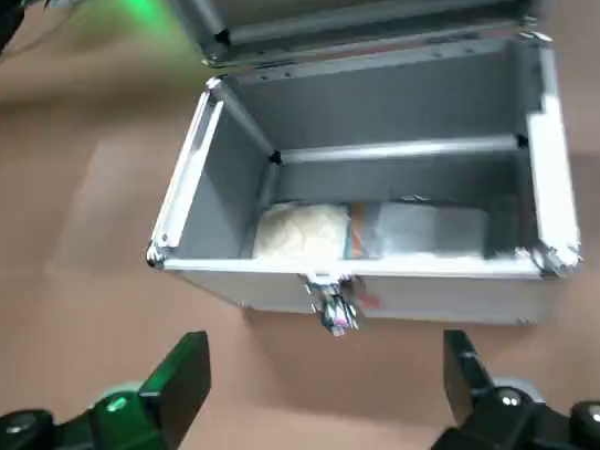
The distance from the fingertips to the small chrome latch at pixel (333, 292) is 3 inches.
